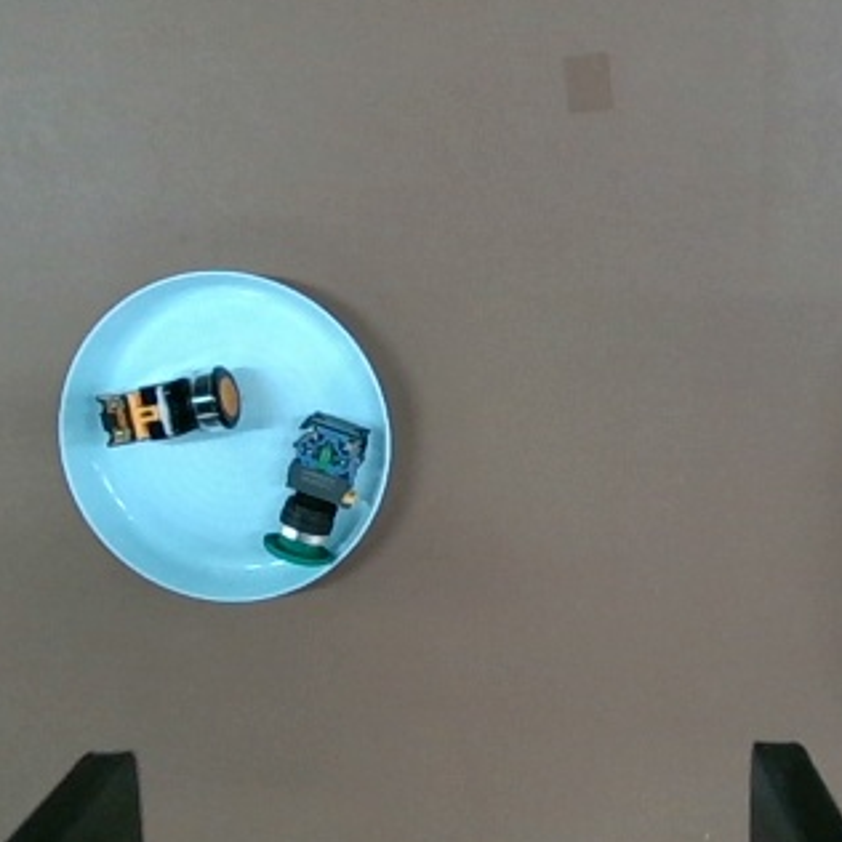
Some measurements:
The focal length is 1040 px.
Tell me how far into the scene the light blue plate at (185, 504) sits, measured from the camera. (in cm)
about 58.5 cm

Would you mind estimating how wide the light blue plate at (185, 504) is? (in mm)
about 184 mm

